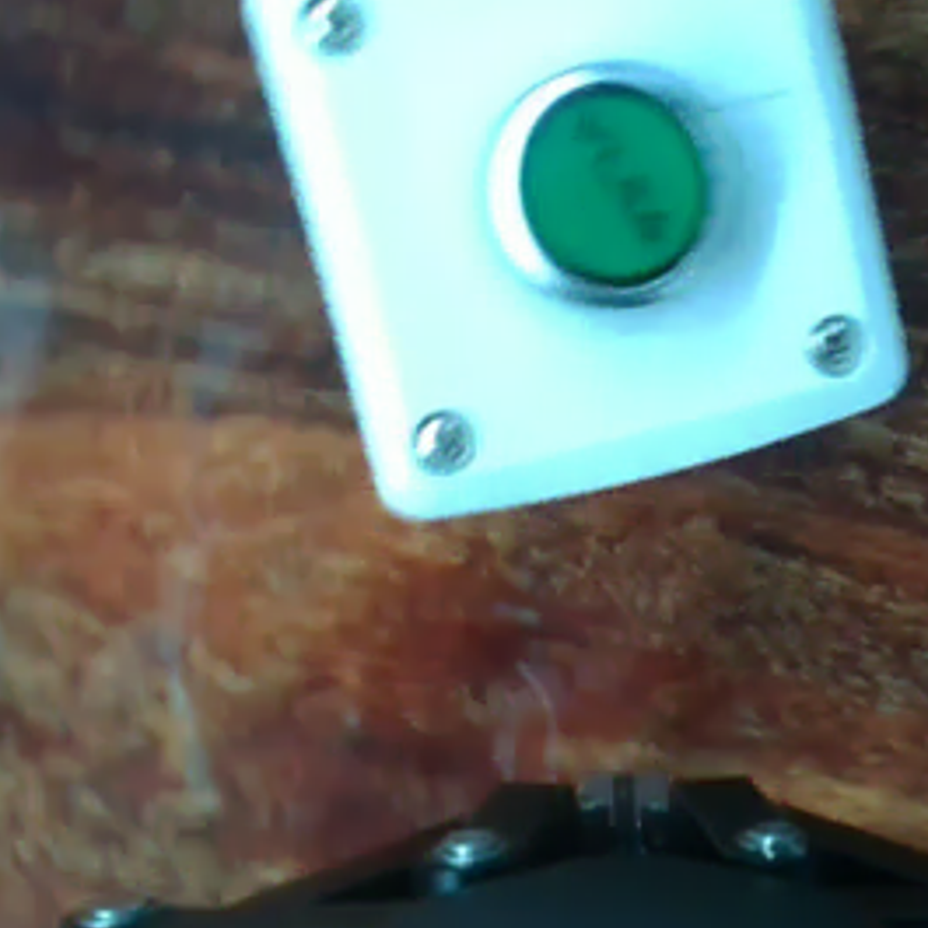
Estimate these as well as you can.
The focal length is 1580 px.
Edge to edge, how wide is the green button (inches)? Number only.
0.9

